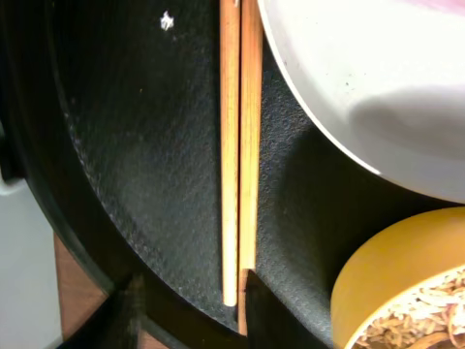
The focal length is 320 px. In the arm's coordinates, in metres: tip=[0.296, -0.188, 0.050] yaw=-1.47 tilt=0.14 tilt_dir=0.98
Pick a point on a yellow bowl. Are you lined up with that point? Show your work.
Yellow bowl: pixel (449, 238)
Where the gripper would land: (205, 205)
Error right in the image ≈ 0.086 m
Error up in the image ≈ 0.007 m (as if seen from straight overhead; perspective puts the point's pixel below the landing spot)
Image right, in the arm's axes = (cos(yaw), sin(yaw)) = (cos(-1.47), sin(-1.47)) = (0.101, -0.995)
Image up, in the arm's axes = (-sin(yaw), cos(yaw)) = (0.995, 0.101)
Move = error right × image right + error up × image up = 0.086 × (0.101, -0.995) + 0.007 × (0.995, 0.101) = (0.016, -0.085) m
New position = tip + move = (0.296, -0.188) + (0.016, -0.085) = (0.312, -0.273) m
Distance to move = √(0.016² + (-0.085)²) = 0.086 m
Lined up (within 0.02 m)? 0.086 ≥ 0.02, so no
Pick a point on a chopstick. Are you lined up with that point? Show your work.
Chopstick: pixel (250, 15)
Where the gripper would land: (205, 205)
Error right in the image ≈ 0.014 m
Error up in the image ≈ 0.078 m
Image right, in the arm's axes = (cos(yaw), sin(yaw)) = (cos(-1.47), sin(-1.47)) = (0.101, -0.995)
Image up, in the arm's axes = (-sin(yaw), cos(yaw)) = (0.995, 0.101)
Move = error right × image right + error up × image up = 0.014 × (0.101, -0.995) + 0.078 × (0.995, 0.101) = (0.079, -0.006) m
New position = tip + move = (0.296, -0.188) + (0.079, -0.006) = (0.375, -0.194) m
Distance to move = √(0.079² + (-0.006)²) = 0.079 m
Lined up (within 0.02 m)? 0.079 ≥ 0.02, so no
